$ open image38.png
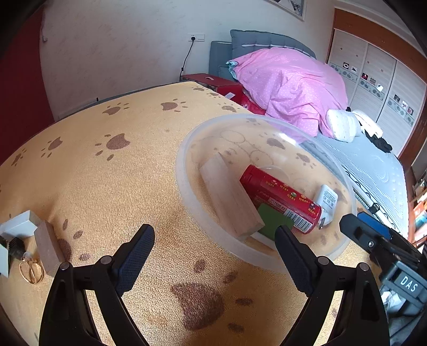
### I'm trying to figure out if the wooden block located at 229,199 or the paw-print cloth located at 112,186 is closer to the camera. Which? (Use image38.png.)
wooden block

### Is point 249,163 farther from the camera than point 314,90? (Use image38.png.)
No

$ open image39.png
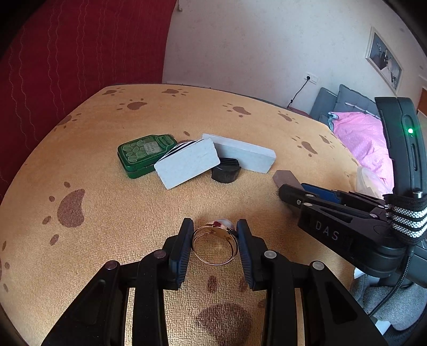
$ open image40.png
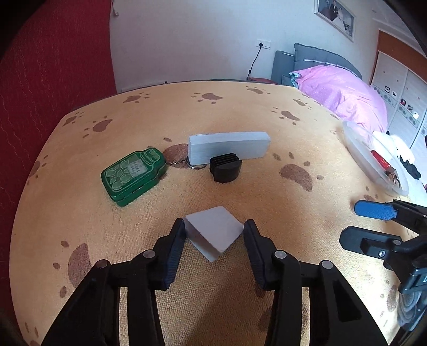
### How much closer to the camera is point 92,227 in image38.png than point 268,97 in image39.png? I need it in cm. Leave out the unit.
125.8

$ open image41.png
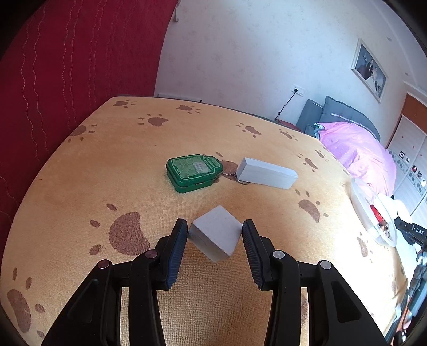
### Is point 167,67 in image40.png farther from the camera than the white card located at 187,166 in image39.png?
Yes

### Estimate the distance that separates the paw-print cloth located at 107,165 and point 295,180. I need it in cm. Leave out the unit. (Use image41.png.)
26.1

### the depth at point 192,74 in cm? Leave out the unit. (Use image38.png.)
135.3

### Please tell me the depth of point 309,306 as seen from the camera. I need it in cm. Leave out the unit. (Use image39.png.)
4.7

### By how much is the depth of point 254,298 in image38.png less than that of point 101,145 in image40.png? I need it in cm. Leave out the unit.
8.1

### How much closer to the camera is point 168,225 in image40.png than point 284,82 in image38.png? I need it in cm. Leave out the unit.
75.9

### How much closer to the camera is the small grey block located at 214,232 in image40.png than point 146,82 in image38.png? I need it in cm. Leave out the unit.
107.0

